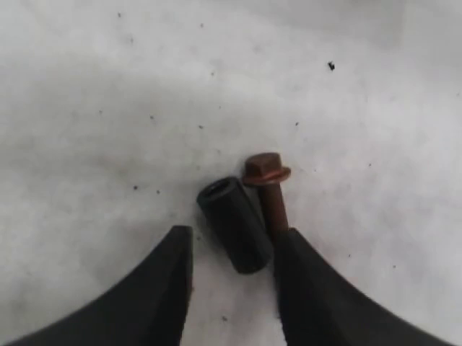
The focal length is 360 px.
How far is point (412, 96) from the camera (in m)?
0.196
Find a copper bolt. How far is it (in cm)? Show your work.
Location: (268, 189)
Edges: (256, 154), (287, 220)
Span in the image = √((287 - 256)² + (220 - 154)²) = 73 px
Actual span ≈ 3.1 cm
Distance from the camera = focal length · actual span / span in the image = 360 · 3.1 / 73 = 15.3 cm
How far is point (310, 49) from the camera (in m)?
0.163
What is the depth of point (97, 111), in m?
0.121
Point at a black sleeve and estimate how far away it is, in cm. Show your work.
Location: (236, 225)
Edges: (213, 182), (261, 268)
Span in the image = √((261 - 213)² + (268 - 182)²) = 98 px
Actual span ≈ 3.7 cm
Distance from the camera = focal length · actual span / span in the image = 360 · 3.7 / 98 = 13.6 cm
